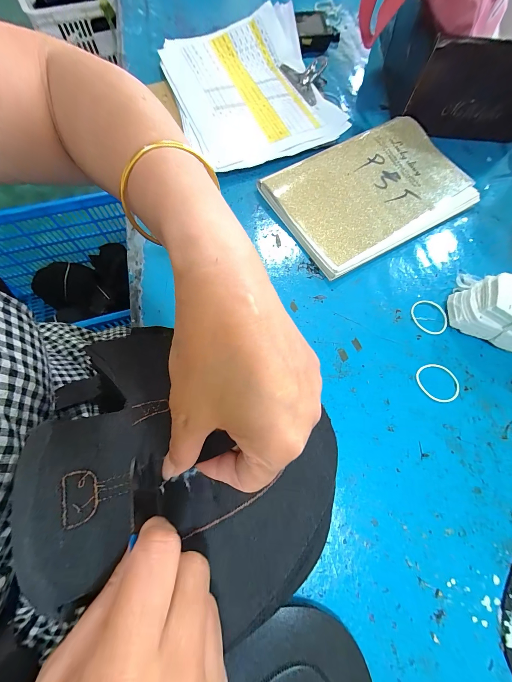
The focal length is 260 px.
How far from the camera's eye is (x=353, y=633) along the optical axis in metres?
0.208

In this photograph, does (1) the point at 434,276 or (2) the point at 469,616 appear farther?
(1) the point at 434,276

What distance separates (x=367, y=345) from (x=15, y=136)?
1.115ft

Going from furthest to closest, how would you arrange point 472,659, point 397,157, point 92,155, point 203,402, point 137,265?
1. point 397,157
2. point 137,265
3. point 472,659
4. point 92,155
5. point 203,402

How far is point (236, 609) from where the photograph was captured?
138 millimetres

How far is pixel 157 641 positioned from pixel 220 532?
0.061m

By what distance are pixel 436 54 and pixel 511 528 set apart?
544 millimetres

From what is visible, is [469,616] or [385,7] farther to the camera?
[385,7]

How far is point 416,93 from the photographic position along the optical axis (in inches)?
14.51

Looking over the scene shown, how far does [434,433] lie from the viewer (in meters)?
0.261

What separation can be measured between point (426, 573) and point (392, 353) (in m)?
0.197

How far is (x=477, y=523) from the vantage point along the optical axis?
236mm

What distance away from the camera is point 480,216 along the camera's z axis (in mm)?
354

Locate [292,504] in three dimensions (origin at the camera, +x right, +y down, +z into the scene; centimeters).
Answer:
(2.2, 10.0, 15.8)

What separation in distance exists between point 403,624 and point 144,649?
0.236m

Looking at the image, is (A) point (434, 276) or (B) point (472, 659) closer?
(B) point (472, 659)

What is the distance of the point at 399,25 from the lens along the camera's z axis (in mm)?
437

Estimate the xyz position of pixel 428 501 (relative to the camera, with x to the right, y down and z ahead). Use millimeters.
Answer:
(160, 149, 240)

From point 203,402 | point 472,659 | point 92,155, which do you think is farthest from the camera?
point 472,659

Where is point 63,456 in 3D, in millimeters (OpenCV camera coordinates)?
(-109, 65, 146)

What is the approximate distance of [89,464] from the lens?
0.149 m

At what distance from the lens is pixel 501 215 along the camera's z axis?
360mm

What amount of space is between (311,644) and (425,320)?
31.8 cm
